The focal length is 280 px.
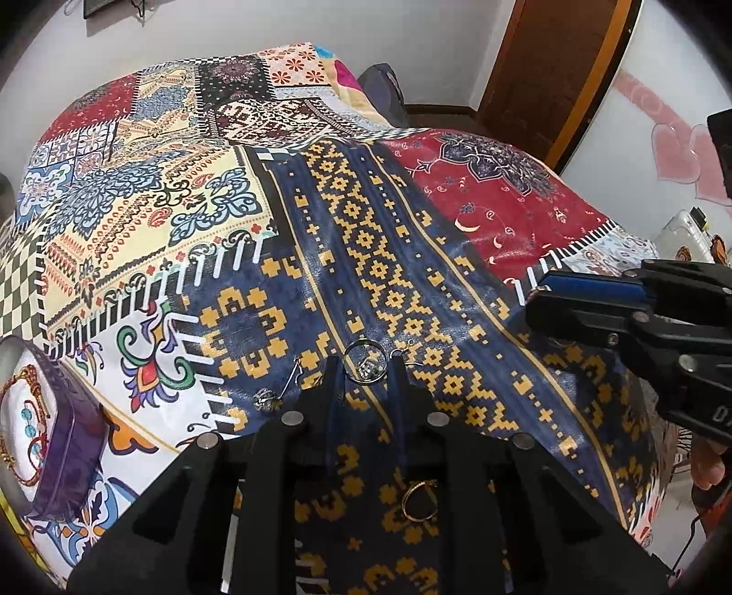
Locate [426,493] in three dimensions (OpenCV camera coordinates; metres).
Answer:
(0.026, 0.085, 0.097)

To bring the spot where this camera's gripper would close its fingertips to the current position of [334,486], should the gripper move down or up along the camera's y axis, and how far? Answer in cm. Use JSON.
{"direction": "down", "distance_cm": 4.1}

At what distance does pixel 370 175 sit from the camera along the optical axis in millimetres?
161

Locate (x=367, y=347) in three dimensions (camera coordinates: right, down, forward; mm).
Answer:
(0, 25, 135)

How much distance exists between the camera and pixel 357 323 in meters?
0.138

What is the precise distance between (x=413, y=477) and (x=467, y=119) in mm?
2233

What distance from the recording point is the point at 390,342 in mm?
137

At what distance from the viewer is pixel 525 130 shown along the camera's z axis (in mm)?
1327

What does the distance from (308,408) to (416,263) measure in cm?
9.9

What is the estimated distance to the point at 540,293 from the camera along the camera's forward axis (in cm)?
9.5

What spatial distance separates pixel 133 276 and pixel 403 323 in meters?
0.141

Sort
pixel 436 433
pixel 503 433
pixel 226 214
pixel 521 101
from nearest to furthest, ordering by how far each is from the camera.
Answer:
pixel 436 433
pixel 503 433
pixel 226 214
pixel 521 101

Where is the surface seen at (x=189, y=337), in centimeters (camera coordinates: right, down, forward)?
(-8.1, 1.9, 10.9)

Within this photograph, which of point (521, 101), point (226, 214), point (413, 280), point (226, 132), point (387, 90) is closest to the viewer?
point (226, 214)

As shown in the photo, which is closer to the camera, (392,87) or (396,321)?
(396,321)

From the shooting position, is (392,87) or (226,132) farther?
(392,87)

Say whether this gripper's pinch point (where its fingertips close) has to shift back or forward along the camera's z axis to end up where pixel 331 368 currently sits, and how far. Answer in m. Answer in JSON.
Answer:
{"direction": "back", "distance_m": 0.023}

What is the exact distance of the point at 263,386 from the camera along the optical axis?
11.4cm

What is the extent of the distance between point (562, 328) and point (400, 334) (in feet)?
0.253

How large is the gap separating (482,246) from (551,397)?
0.088m

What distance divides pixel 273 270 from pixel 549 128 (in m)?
1.775

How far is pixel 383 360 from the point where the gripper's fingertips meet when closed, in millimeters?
9

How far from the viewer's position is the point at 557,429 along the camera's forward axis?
3.46 inches

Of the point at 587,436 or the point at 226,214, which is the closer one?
the point at 587,436

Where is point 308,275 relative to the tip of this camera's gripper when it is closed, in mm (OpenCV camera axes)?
(-28, -44, 4)

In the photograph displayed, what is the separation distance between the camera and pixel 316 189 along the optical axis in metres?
0.149

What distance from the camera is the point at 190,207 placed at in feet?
0.420
